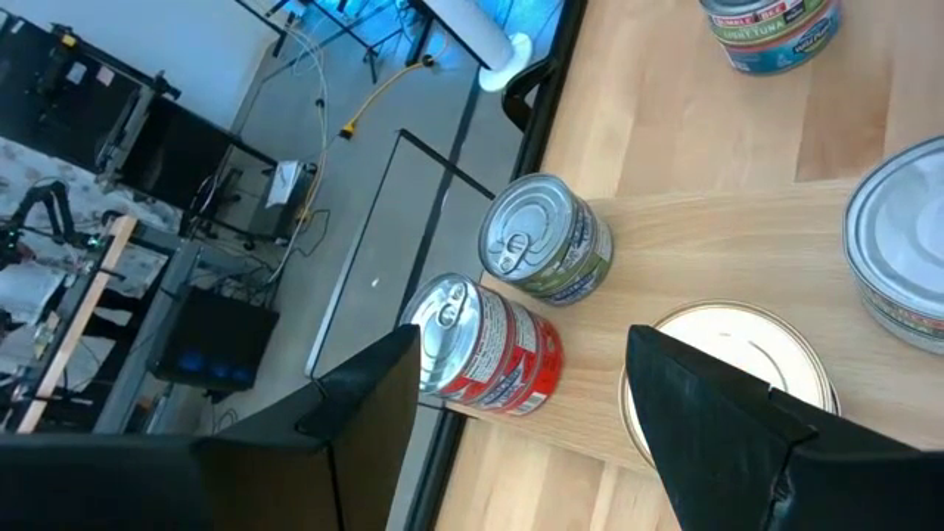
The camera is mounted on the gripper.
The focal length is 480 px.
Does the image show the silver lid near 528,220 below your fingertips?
No.

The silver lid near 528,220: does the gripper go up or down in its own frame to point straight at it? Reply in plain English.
To aim directly at the silver lid near 528,220, the end effector must shift, in its own frame, down.

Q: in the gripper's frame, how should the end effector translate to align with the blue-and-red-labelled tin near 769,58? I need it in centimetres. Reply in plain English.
Jog 21.6 centimetres to the right and 8.5 centimetres up.

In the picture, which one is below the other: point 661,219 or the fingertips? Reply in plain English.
The fingertips appear below point 661,219 in the picture.

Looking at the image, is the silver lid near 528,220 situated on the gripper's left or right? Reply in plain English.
Right for the silver lid near 528,220.

